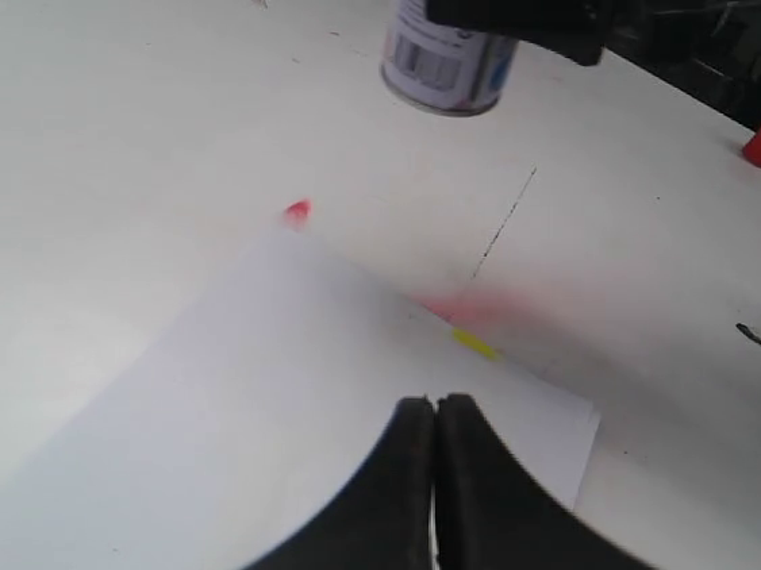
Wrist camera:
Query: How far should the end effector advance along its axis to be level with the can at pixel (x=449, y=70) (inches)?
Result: 7.6
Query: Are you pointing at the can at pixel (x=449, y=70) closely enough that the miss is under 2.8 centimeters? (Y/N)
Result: N.
